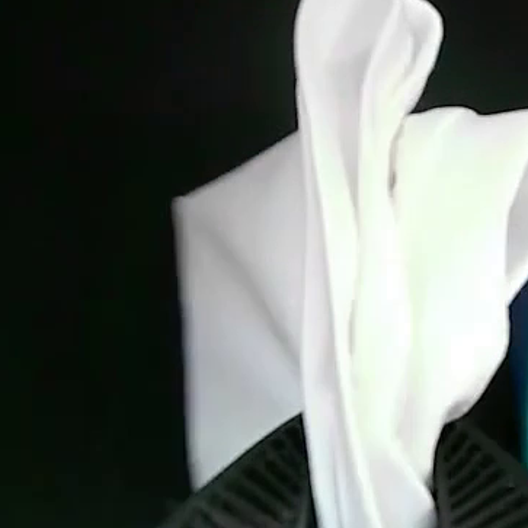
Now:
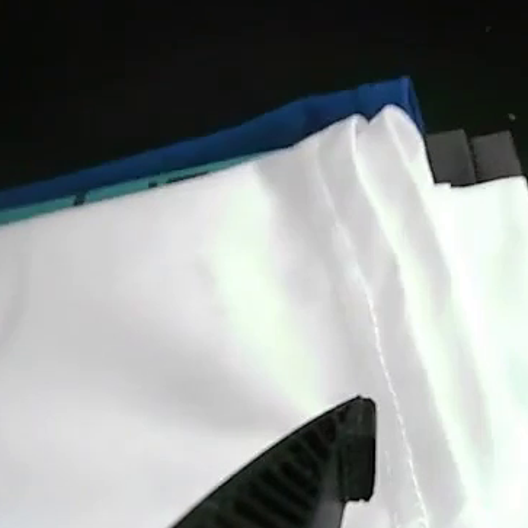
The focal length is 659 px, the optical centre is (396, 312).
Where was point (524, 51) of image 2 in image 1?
out of view
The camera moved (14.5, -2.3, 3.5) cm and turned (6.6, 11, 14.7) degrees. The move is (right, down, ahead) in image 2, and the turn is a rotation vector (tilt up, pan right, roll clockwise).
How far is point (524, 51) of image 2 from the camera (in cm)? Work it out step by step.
In image 1: out of view, so can't triangulate
Depth by eye ≈ 26.7 cm
